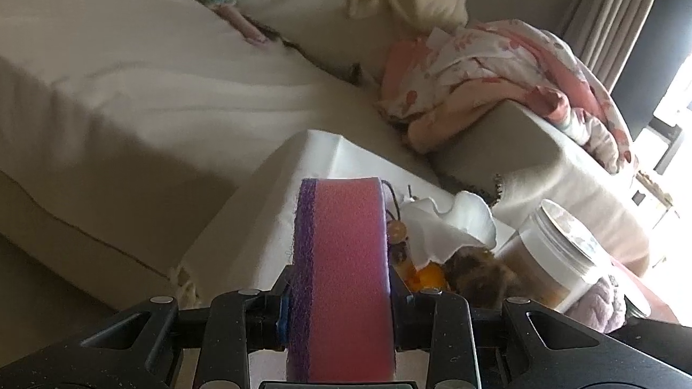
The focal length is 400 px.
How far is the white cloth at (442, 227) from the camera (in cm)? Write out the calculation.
True span ~ 6.4 cm
Edges: (408, 236), (492, 215)
Span in pixels = sqrt((492 - 408)**2 + (236 - 215)**2) = 87 px
Distance = focal length * true span / span in pixels = 400 * 6.4 / 87 = 29.4 cm
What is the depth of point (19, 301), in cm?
51.0
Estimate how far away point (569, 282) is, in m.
0.231
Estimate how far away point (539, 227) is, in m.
0.251
